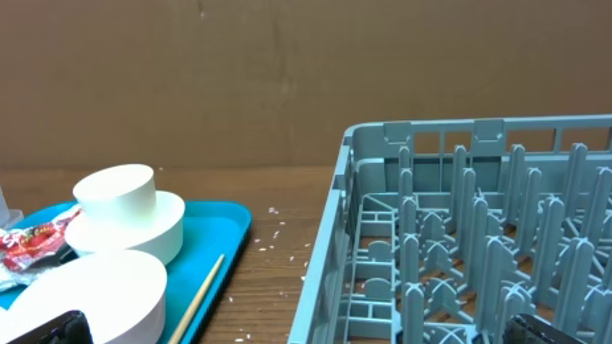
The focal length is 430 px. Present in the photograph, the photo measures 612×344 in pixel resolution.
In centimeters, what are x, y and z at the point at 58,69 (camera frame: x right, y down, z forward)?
(-37.6, -15.7, 64.4)

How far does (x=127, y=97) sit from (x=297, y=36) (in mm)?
278

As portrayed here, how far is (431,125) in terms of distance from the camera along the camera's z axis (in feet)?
1.519

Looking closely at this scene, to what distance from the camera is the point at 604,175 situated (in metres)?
0.365

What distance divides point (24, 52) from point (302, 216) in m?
0.504

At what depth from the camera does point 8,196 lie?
64.2cm

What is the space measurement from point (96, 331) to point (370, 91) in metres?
0.430

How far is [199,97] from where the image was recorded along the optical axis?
625 mm

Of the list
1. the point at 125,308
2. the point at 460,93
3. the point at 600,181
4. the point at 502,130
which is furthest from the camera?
the point at 460,93

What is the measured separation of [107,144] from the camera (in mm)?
687

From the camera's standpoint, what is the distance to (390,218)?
1.508ft

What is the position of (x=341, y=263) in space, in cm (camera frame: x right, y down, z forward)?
(2.6, 6.7, 31.3)

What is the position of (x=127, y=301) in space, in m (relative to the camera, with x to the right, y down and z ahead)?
(-0.139, 0.101, 0.331)

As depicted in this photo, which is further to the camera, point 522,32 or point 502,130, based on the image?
point 522,32

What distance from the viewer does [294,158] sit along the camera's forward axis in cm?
64.4

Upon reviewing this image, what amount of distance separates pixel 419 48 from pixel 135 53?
39.3 centimetres

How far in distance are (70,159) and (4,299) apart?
0.351m

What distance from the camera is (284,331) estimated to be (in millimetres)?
342

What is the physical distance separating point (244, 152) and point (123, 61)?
21.9cm

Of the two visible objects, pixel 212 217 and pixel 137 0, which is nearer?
pixel 212 217

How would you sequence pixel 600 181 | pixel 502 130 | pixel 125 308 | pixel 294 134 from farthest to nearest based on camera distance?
pixel 294 134
pixel 502 130
pixel 600 181
pixel 125 308

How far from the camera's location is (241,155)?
25.79 inches

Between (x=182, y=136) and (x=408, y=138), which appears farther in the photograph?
(x=182, y=136)
